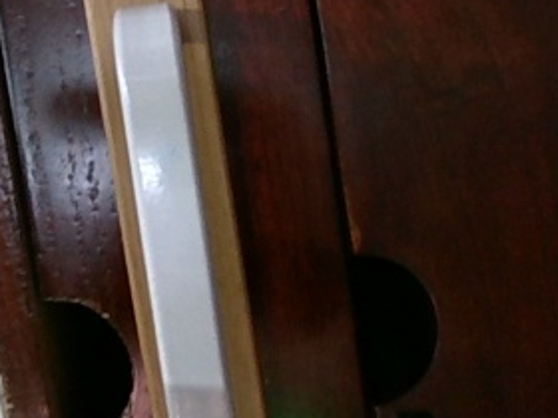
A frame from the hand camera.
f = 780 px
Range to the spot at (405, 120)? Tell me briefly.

Roughly 7.9 in.

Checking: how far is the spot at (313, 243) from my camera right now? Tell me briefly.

Around 8.0 in.

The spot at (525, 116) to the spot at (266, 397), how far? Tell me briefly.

3.9 in

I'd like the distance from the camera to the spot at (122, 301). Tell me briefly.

Close to 7.9 in.

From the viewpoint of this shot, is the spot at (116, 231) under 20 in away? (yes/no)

Yes

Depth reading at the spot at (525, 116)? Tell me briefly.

Roughly 8.0 in from the viewpoint.

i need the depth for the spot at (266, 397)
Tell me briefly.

8.1 in or so.

